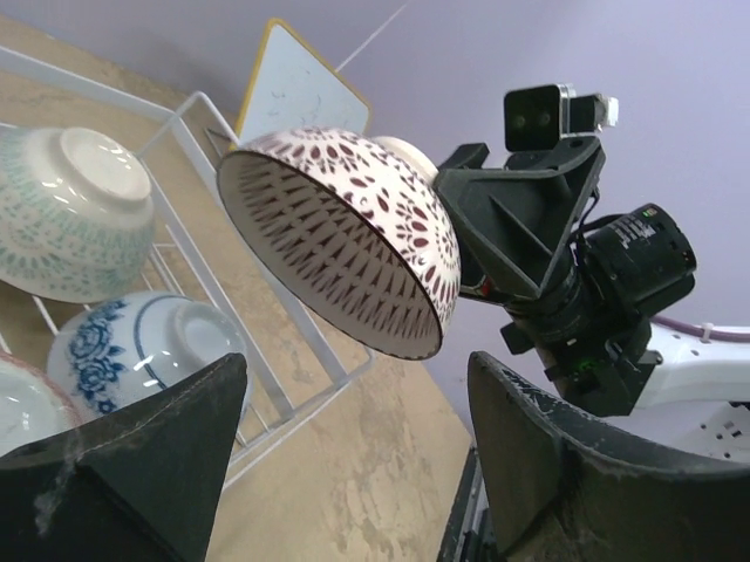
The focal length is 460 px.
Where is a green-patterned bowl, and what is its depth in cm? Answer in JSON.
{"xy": [76, 205], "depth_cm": 24.0}
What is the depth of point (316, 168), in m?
0.144
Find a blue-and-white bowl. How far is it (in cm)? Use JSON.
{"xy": [142, 342], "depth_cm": 23.1}
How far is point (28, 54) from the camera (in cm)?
43.9
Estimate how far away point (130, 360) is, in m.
0.224
